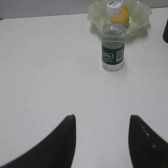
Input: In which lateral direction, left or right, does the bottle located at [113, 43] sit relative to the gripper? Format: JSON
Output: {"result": "right"}
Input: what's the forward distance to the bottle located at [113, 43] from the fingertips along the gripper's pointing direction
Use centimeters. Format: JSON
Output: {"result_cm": 32}
